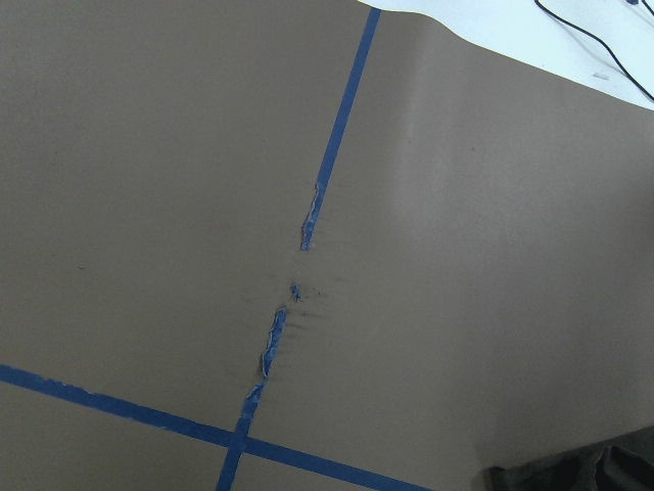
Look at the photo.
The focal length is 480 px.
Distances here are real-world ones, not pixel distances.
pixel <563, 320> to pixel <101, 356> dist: 14.0 inches
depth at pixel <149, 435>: 12.3 inches
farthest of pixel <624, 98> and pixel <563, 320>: Pixel <624, 98>
